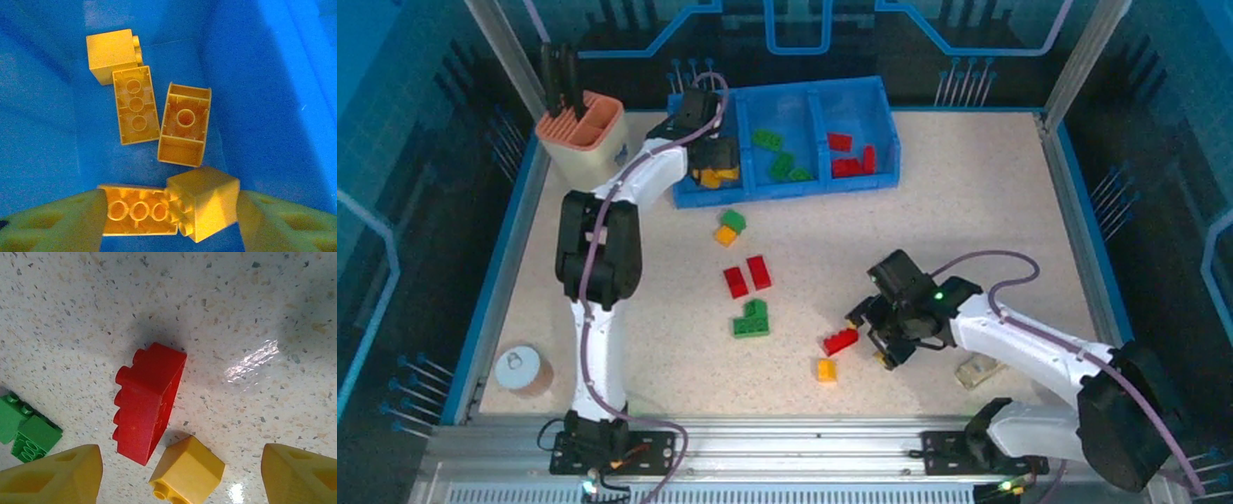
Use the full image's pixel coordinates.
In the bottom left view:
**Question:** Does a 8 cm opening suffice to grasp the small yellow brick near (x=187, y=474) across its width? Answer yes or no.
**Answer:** yes

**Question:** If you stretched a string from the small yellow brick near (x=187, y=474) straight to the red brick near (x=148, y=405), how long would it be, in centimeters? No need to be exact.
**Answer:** about 7 cm

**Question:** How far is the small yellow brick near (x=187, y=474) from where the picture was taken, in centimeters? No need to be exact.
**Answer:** about 16 cm

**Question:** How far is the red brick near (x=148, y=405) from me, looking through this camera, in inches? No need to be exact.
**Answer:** about 5 in

